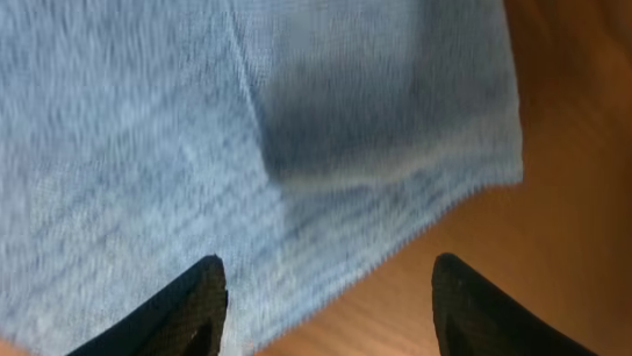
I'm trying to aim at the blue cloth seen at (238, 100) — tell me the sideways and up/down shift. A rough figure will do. left: 29 mm, up: 32 mm
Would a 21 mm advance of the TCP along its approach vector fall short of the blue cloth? yes
